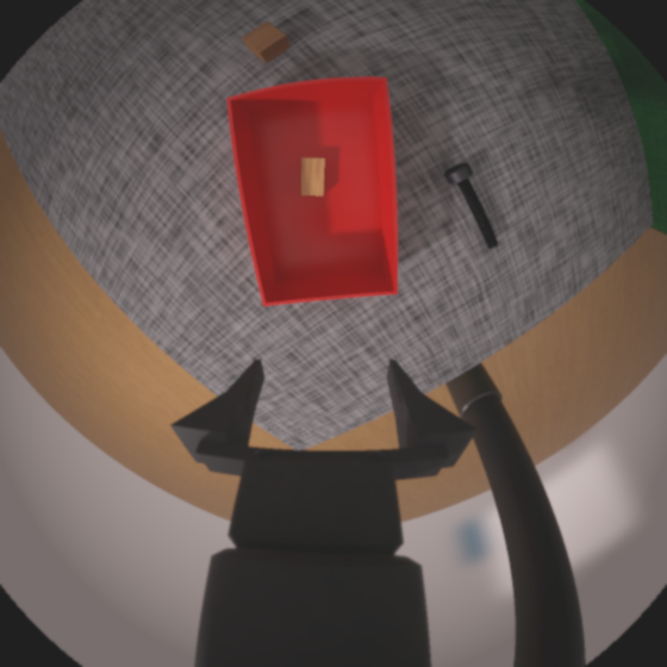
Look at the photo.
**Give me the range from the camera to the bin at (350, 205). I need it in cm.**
24.5 centimetres

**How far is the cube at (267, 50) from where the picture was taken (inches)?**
5.2 inches

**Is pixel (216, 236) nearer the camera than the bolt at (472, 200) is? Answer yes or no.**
no

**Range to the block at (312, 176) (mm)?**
217 millimetres

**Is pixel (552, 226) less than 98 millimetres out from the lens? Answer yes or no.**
no

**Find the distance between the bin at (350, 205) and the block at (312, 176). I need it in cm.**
5.0 centimetres

